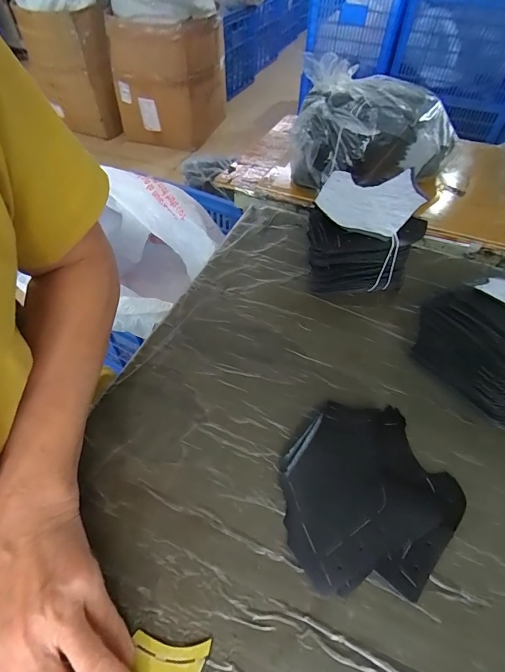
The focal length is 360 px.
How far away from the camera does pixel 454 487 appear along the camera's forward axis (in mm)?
310

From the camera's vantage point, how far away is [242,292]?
44.2 cm

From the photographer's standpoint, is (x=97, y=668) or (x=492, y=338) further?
(x=492, y=338)

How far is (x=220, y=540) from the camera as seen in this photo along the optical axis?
0.283m

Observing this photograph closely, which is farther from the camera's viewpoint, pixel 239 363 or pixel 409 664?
pixel 239 363

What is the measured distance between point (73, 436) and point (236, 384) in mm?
155

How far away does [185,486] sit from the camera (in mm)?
304

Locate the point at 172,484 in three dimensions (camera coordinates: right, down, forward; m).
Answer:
(-0.067, 0.125, 0.305)

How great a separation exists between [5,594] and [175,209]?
710 millimetres

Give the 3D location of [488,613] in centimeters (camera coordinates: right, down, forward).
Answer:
(17.2, 20.3, 26.1)

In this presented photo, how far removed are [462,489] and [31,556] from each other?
0.328 meters

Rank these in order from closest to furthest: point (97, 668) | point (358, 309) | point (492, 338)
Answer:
point (97, 668), point (492, 338), point (358, 309)

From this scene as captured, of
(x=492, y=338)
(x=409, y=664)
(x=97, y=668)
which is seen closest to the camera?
(x=97, y=668)

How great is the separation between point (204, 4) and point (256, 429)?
2.397 metres

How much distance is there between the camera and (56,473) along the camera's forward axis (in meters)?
0.247

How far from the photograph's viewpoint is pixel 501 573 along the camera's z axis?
27.6 cm

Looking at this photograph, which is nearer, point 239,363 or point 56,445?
point 56,445

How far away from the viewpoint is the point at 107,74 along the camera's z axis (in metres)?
2.098

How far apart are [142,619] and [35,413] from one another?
163 mm

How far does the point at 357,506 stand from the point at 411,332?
211 mm

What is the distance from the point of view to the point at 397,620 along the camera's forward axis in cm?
25.5

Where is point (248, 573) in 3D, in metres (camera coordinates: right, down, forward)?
(-0.003, 0.179, 0.270)

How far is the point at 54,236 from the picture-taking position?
0.246 metres
